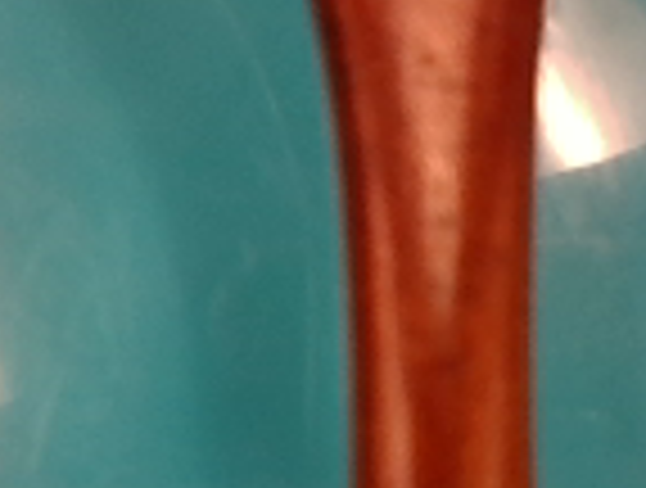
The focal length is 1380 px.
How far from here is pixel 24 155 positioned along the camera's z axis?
100 mm

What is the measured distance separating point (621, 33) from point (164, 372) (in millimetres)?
41

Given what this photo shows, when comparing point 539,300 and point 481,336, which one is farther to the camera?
point 539,300

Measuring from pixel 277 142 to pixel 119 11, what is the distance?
0.048 ft

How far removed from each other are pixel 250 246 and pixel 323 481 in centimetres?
1.8

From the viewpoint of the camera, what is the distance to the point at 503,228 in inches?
3.24

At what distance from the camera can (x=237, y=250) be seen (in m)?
0.100

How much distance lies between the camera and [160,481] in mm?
99

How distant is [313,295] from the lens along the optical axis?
10.1 centimetres

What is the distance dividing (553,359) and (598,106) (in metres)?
0.019

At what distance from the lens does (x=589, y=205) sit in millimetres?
102

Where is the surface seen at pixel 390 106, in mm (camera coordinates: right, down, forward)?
(4, -8, 82)

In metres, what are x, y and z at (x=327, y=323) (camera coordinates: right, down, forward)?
(0.000, 0.006, 0.101)

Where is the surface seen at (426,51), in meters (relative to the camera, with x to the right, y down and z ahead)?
(0.006, -0.011, 0.082)

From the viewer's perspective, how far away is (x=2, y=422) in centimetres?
9.9

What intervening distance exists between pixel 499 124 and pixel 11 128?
0.037 metres

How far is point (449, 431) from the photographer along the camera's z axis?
81mm

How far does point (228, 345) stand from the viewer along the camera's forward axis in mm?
100

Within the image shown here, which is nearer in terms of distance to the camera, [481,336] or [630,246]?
[481,336]
